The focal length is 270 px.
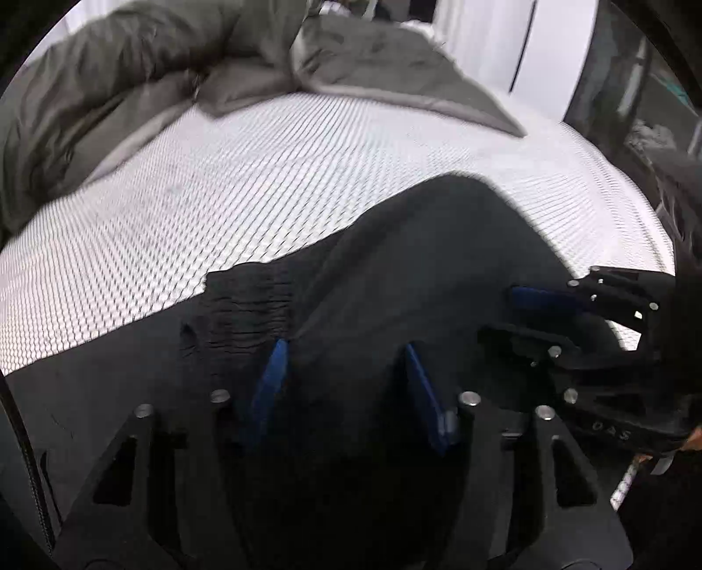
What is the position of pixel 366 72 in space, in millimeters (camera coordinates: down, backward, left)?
(-472, -456, -50)

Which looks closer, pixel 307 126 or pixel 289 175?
pixel 289 175

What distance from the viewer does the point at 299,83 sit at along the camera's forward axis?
449 mm

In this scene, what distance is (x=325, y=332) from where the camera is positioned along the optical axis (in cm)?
14.6

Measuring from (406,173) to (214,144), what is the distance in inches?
10.59

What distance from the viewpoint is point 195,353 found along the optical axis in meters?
0.133

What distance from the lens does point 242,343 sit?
0.135 meters

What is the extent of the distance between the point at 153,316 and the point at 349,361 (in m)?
0.130

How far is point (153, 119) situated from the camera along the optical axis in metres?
0.341

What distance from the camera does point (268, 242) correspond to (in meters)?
0.205

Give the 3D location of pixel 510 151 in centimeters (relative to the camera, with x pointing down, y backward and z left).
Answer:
(-25.2, -38.8, -30.9)

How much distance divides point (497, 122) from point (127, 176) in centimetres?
68.8

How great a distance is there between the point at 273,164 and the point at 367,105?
0.923ft

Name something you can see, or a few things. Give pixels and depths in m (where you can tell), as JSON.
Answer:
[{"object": "grey duvet", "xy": [131, 88]}, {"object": "bed", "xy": [306, 166], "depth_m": 0.280}]

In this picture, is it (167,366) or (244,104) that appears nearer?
(167,366)

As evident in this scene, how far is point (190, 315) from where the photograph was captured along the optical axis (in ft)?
0.480

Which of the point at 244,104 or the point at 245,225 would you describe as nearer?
the point at 245,225

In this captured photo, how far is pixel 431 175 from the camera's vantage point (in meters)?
0.294
